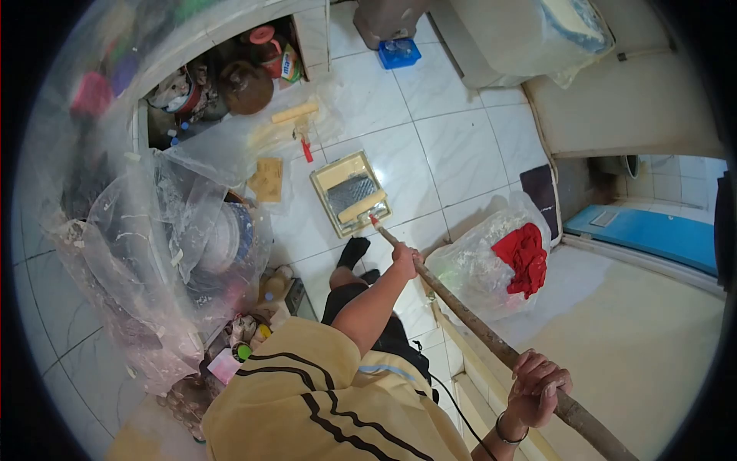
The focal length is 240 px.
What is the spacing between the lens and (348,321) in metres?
0.36

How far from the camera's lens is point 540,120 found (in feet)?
3.71

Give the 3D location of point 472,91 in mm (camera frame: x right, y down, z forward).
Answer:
(580, -816, 1117)

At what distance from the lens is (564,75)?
67.8cm

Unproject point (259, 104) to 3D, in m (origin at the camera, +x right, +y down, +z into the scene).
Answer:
(-0.549, -0.611, 0.931)

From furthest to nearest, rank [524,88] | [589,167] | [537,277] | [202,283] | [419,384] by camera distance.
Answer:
1. [589,167]
2. [524,88]
3. [537,277]
4. [202,283]
5. [419,384]

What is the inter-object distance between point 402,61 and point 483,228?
0.96m

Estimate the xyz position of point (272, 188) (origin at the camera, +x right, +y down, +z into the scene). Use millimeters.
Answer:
(-498, -209, 1086)

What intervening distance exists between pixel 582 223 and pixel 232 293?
2173 millimetres

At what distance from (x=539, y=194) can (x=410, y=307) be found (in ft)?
3.66

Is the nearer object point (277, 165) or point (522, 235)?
point (522, 235)

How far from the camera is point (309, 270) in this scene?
3.788 feet

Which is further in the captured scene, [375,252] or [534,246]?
[375,252]

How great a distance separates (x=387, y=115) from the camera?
1114 mm

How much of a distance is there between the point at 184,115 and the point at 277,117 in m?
0.47

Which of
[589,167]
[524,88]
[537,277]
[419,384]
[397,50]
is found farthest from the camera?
[589,167]

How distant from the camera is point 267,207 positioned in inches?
43.11

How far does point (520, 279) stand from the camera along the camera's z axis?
828 millimetres

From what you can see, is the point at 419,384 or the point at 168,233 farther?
the point at 168,233

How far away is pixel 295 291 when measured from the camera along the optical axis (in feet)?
3.29

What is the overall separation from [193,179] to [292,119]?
566 mm

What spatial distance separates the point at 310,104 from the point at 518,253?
3.832 feet

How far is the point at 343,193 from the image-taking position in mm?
1120
